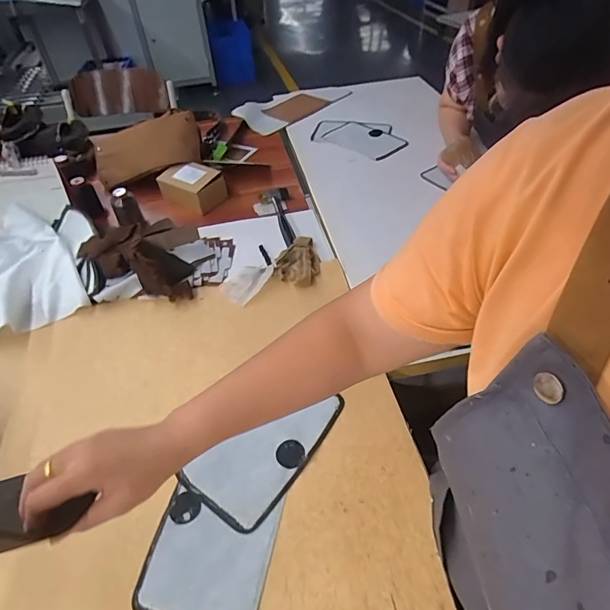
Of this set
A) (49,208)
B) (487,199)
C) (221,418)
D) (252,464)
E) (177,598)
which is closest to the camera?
(487,199)

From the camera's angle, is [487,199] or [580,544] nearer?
[580,544]

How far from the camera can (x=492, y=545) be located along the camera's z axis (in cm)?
21.7

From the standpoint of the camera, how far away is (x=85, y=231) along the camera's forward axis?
78.2 centimetres

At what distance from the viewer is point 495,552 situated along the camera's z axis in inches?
8.50

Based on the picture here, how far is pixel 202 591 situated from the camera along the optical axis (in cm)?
45.5

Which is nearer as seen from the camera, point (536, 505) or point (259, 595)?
point (536, 505)

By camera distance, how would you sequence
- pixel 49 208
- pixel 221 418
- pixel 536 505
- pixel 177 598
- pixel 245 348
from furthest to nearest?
pixel 49 208 → pixel 245 348 → pixel 177 598 → pixel 221 418 → pixel 536 505

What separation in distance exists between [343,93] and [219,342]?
3.355 feet

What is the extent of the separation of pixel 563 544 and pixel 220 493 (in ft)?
1.40

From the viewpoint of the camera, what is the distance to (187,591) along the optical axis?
0.46 meters

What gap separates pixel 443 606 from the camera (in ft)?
1.42

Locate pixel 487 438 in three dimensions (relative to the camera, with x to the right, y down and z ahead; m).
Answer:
(0.098, 0.072, 0.223)

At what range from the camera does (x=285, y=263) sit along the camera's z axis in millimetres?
800

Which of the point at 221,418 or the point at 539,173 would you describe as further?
the point at 221,418

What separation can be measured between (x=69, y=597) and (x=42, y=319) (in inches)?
17.73

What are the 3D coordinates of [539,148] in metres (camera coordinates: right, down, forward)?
(0.120, -0.080, 0.213)

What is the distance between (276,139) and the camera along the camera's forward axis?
118.0 centimetres

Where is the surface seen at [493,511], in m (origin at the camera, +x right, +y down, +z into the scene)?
(0.097, 0.106, 0.214)

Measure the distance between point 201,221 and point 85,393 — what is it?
1.536 feet

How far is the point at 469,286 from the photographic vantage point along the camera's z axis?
259mm

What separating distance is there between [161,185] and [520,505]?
3.047 feet

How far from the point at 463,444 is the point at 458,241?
0.12 meters
